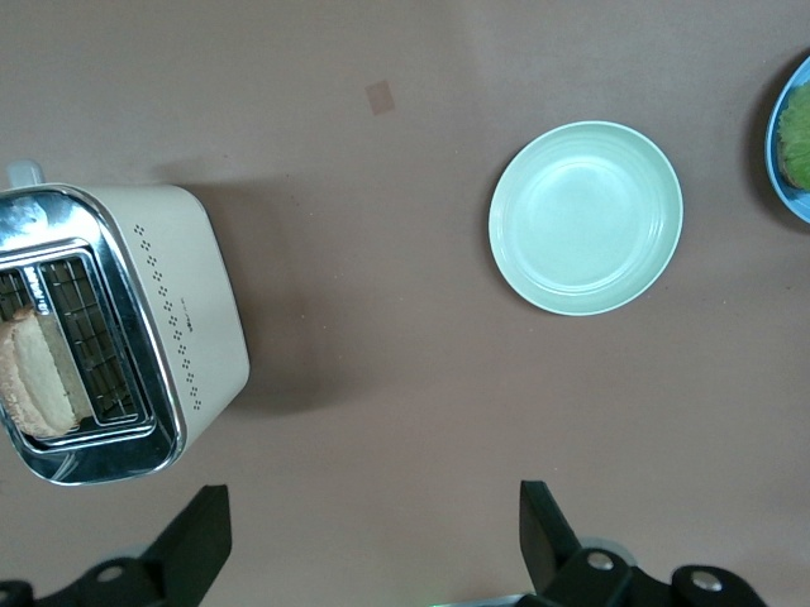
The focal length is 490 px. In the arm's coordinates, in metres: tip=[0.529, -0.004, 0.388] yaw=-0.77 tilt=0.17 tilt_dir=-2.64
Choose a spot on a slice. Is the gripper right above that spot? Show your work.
Slice: at (43, 392)
Spot straight below the gripper: (417, 274)
Gap right in the picture ≈ -0.282 m
Gap up in the picture ≈ -0.052 m
Picture right, in the arm's axes = (cos(yaw), sin(yaw)) = (cos(-0.77), sin(-0.77)) = (0.718, -0.696)
Picture up, in the arm's axes = (-sin(yaw), cos(yaw)) = (0.696, 0.718)
Move = gap right × picture right + gap up × picture up = -0.282 × (0.718, -0.696) + (-0.052) × (0.696, 0.718) = (-0.239, 0.159) m
Goal = tip + move = (0.529, -0.004) + (-0.239, 0.159) = (0.290, 0.155) m
Distance to move = √((-0.239)² + 0.159²) = 0.287 m
Lined up (within 0.02 m)? 0.287 ≥ 0.02, so no
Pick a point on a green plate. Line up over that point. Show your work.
Green plate: at (586, 214)
Spot straight below the gripper: (417, 274)
Gap right in the picture ≈ 0.181 m
Gap up in the picture ≈ 0.065 m
Picture right, in the arm's axes = (cos(yaw), sin(yaw)) = (cos(-0.77), sin(-0.77)) = (0.718, -0.696)
Picture up, in the arm's axes = (-sin(yaw), cos(yaw)) = (0.696, 0.718)
Move = gap right × picture right + gap up × picture up = 0.181 × (0.718, -0.696) + 0.065 × (0.696, 0.718) = (0.175, -0.079) m
Goal = tip + move = (0.529, -0.004) + (0.175, -0.079) = (0.704, -0.083) m
Distance to move = √(0.175² + (-0.079)²) = 0.192 m
Lined up before moving (within 0.02 m)? 0.192 ≥ 0.02, so no
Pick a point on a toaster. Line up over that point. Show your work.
Toaster: at (122, 262)
Spot straight below the gripper: (417, 274)
Gap right in the picture ≈ -0.219 m
Gap up in the picture ≈ 0.045 m
Picture right, in the arm's axes = (cos(yaw), sin(yaw)) = (cos(-0.77), sin(-0.77)) = (0.718, -0.696)
Picture up, in the arm's axes = (-sin(yaw), cos(yaw)) = (0.696, 0.718)
Move = gap right × picture right + gap up × picture up = -0.219 × (0.718, -0.696) + 0.045 × (0.696, 0.718) = (-0.126, 0.185) m
Goal = tip + move = (0.529, -0.004) + (-0.126, 0.185) = (0.403, 0.181) m
Distance to move = √((-0.126)² + 0.185²) = 0.224 m
Lined up before moving (within 0.02 m)? 0.224 ≥ 0.02, so no
